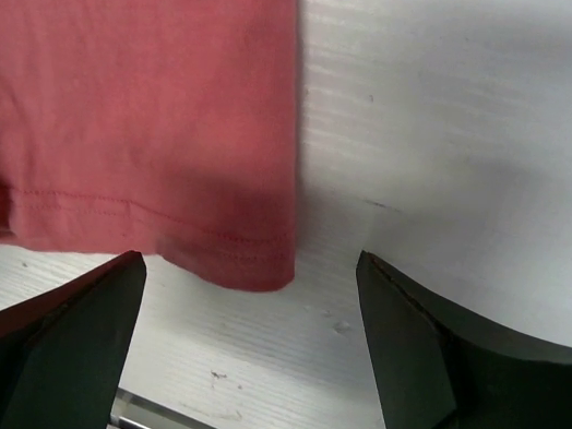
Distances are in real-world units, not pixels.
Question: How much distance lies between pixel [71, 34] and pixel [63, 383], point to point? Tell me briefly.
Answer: Straight-line distance, pixel [71, 34] to pixel [63, 383]: 4.3 inches.

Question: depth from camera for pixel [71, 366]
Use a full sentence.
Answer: Pixel [71, 366] has a depth from the camera of 3.6 inches.

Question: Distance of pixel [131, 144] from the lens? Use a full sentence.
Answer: Measured from the camera, pixel [131, 144] is 6.0 inches away.

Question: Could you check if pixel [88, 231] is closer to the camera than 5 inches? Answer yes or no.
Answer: no

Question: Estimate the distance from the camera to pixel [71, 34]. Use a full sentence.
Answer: The range from the camera to pixel [71, 34] is 5.4 inches.

